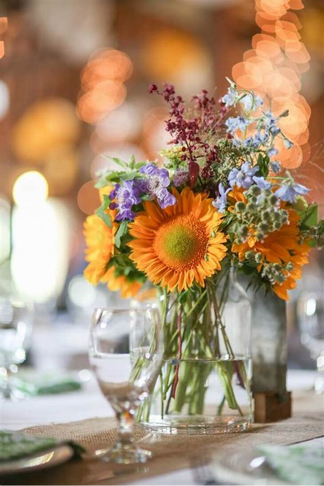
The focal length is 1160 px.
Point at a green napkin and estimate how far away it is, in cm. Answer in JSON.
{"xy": [45, 384], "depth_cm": 175.3}
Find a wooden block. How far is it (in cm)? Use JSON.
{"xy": [271, 407], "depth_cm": 145.9}
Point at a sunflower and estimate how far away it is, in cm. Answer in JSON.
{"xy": [178, 241], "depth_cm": 134.0}
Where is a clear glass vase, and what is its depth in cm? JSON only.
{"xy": [204, 361], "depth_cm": 137.2}
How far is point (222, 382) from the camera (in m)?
1.372
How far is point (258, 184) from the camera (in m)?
1.275
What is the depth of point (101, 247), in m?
1.421
